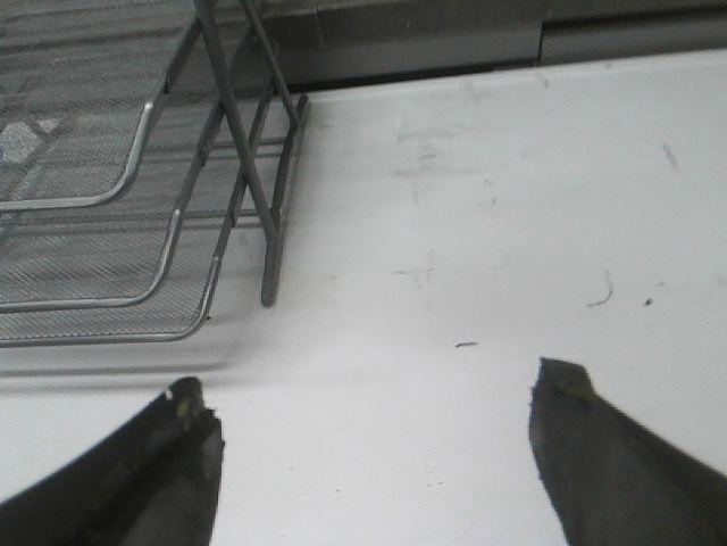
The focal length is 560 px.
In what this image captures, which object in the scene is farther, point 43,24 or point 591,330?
point 43,24

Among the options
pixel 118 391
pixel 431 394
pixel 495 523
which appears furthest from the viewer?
pixel 118 391

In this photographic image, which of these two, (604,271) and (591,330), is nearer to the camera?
(591,330)

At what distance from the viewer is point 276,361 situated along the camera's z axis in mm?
407

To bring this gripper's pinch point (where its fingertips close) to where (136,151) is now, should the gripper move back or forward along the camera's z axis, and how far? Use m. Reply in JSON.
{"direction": "forward", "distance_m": 0.186}

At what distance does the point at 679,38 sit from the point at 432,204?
32.7 centimetres

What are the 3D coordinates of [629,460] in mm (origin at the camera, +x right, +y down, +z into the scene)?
(37, 27, 77)

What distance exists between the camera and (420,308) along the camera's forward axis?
41.8cm

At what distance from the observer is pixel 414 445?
35.1cm

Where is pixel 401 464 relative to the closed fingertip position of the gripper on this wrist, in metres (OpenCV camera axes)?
(0.023, 0.094, 0.228)

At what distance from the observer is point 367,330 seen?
16.24 inches

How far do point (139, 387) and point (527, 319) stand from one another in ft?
0.932

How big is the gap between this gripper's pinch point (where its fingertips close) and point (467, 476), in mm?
246

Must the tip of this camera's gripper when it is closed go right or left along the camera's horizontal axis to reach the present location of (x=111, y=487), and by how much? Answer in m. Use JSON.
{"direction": "left", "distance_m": 0.036}

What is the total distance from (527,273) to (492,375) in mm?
92

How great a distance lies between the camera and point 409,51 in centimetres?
59.5

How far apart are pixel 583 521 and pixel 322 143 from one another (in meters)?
0.507

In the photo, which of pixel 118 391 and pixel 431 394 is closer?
pixel 431 394

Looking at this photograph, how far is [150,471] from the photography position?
86 millimetres

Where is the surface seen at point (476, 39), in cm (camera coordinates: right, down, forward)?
(12.0, -22.8, 58.1)

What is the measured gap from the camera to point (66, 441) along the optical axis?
388mm

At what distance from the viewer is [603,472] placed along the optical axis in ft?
0.271

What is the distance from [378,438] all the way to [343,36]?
41.2cm

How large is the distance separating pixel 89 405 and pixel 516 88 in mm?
487

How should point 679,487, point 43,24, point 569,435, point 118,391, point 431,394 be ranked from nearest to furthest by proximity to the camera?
1. point 679,487
2. point 569,435
3. point 431,394
4. point 118,391
5. point 43,24

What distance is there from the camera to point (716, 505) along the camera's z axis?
66 mm

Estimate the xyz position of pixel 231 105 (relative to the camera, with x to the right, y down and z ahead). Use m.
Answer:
(-0.088, -0.105, 0.383)
